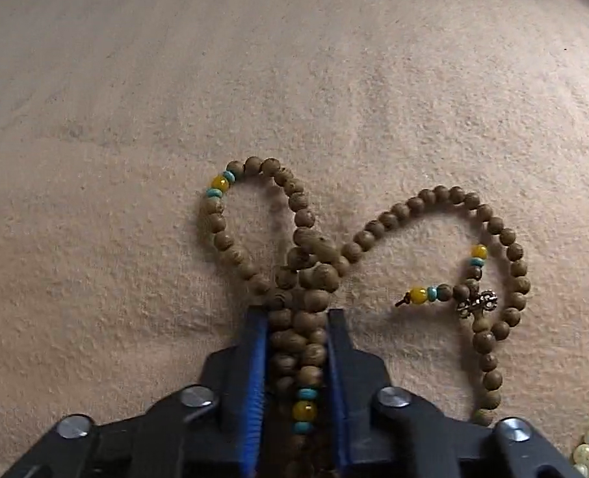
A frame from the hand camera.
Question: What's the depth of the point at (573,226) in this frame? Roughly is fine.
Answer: 0.14 metres.

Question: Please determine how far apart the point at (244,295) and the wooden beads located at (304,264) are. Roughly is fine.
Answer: 0.02 metres.

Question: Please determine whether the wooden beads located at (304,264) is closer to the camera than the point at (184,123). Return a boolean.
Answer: True

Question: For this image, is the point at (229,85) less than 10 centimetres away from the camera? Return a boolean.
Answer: False

